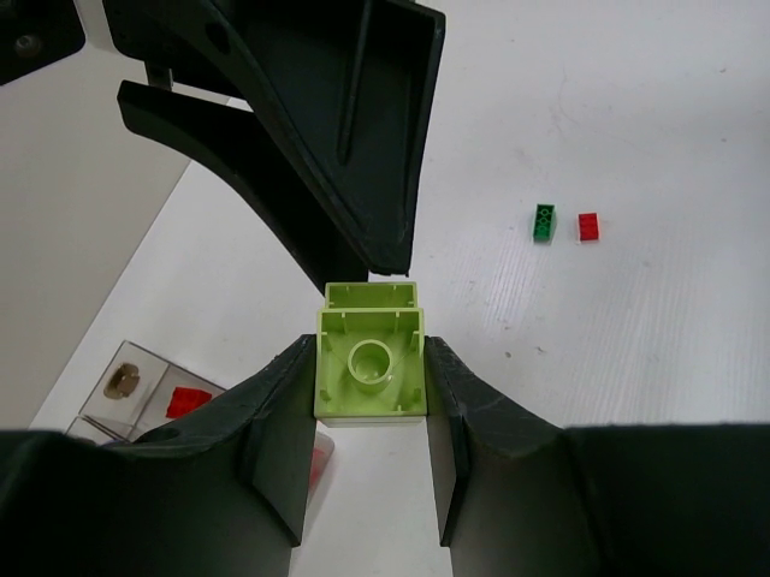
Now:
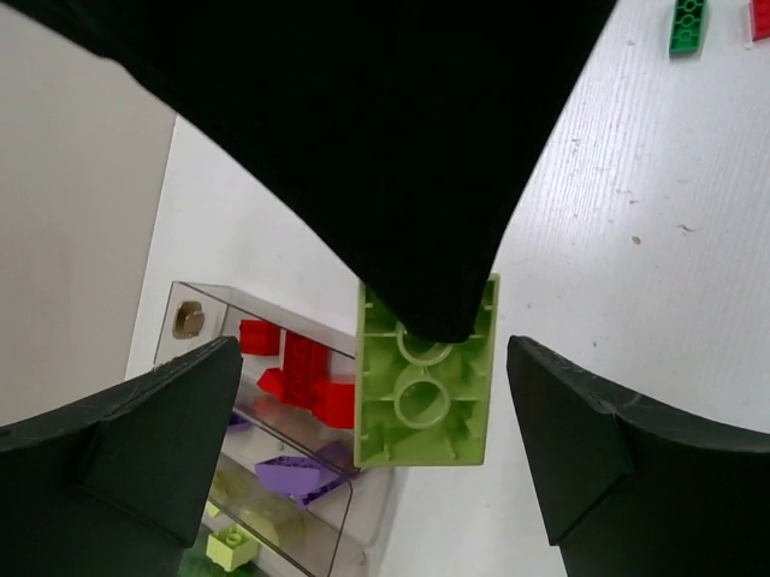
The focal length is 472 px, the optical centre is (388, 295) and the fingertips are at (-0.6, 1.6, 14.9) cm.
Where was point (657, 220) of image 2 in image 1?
[522, 342]
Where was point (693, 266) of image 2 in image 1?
[544, 376]
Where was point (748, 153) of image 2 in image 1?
[578, 306]
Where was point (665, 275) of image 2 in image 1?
[526, 381]
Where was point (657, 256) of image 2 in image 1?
[521, 367]
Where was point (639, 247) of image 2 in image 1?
[509, 359]
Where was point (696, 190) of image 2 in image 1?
[547, 325]
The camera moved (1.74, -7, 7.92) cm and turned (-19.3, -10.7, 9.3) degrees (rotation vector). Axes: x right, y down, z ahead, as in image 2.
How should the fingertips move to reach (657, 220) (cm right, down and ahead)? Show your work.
In image 1: (522, 342)
Lens distortion: small
Without the rotation = (522, 342) rotated by (19.3, 10.7, -9.3) degrees = (624, 145)
Parallax in y = 145 − 220 = -75 px
Pixels from centre = 145 − 295 = -150 px
Depth = (focal length × move down − pixels from centre × move ahead) ÷ parallax = (472 × (-7) − (-150) × 7.92) ÷ (-75) = (-3304 − (-1188)) ÷ (-75) = -2116 ÷ (-75) = 28.2 cm
Right of the camera ≈ 16.3 cm
Down from the camera ≈ -4.5 cm
Offset = (right, down, depth) − fingertips = (16.3, -4.5, 28.2) − (-0.6, 1.6, 14.9) = (16.9, -6.1, 13.3) cm
If I closed now, would that point be between the fingertips? no
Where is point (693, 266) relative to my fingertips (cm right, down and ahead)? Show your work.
In image 1: (544, 376)
Lens distortion: small
Without the rotation = (544, 376) rotated by (19.3, 10.7, -9.3) degrees = (651, 179)
Parallax in y = 179 − 266 = -87 px
Pixels from centre = 179 − 295 = -116 px
Depth = (focal length × move down − pixels from centre × move ahead) ÷ parallax = (472 × (-7) − (-116) × 7.92) ÷ (-87) = (-3304 − (-918.72)) ÷ (-87) = -2385.28 ÷ (-87) = 27.4 cm
Right of the camera ≈ 17.9 cm
Down from the camera ≈ -1.7 cm
Offset = (right, down, depth) − fingertips = (17.9, -1.7, 27.4) − (-0.6, 1.6, 14.9) = (18.5, -3.3, 12.5) cm
If I closed now, would that point be between the fingertips? no
